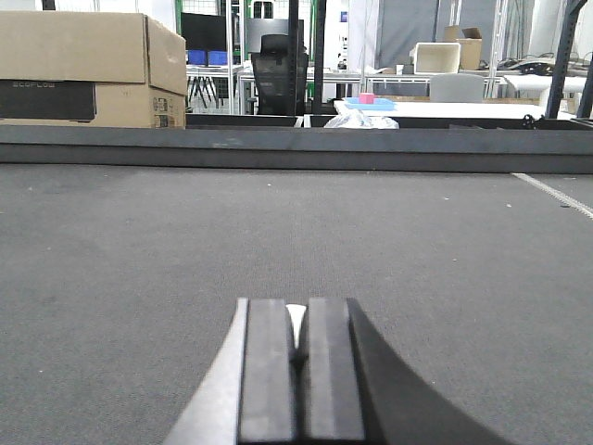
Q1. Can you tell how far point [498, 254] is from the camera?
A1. ~56.3 cm

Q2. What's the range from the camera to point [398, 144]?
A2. ~95.1 cm

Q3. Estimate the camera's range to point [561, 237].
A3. ~61.4 cm

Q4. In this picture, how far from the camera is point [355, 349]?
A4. ~9.2 cm

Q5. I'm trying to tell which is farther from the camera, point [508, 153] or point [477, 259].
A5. point [508, 153]

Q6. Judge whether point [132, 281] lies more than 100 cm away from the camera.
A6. nope

